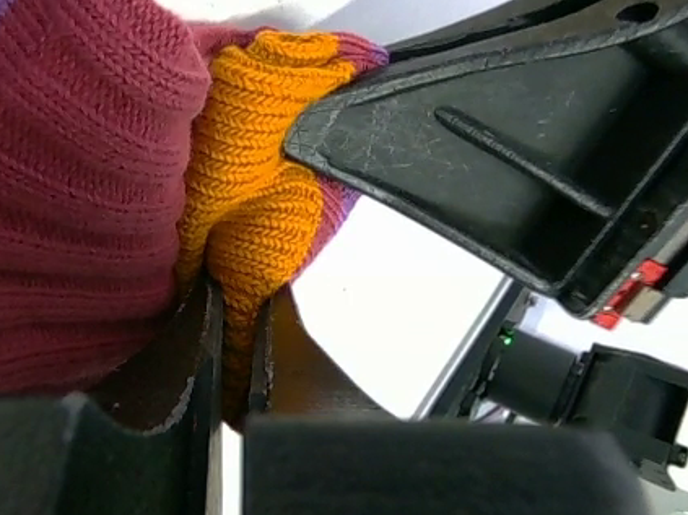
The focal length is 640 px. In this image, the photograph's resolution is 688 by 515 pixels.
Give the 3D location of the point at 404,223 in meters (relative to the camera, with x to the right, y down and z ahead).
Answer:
(0.025, -0.015, 0.275)

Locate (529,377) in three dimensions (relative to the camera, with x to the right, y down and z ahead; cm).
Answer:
(13.8, 9.0, 50.4)

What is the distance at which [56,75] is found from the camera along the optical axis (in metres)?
0.085

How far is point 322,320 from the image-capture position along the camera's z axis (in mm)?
237

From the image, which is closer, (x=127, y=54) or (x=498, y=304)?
(x=127, y=54)

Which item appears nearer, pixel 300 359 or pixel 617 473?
pixel 617 473

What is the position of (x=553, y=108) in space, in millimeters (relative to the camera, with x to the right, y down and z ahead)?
(47, -34, 145)

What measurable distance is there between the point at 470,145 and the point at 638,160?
3.7 centimetres

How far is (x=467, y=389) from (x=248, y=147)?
1.341 feet

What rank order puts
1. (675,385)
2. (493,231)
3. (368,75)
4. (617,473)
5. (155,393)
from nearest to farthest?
(617,473), (155,393), (368,75), (493,231), (675,385)

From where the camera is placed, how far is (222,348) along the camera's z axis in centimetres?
9.7

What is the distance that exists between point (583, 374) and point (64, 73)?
0.476 metres

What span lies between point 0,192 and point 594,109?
0.410ft

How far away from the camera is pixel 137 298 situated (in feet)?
0.397

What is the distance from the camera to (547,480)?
0.111 ft

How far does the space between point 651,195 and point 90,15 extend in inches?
4.86

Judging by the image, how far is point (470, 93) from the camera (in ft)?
0.453

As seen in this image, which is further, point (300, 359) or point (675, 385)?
point (675, 385)

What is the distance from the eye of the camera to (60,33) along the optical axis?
3.26 inches

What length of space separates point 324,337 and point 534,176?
119 mm

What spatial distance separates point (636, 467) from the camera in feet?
1.474

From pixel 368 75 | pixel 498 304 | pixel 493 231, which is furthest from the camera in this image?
pixel 498 304

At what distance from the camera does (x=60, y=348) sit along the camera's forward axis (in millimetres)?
110
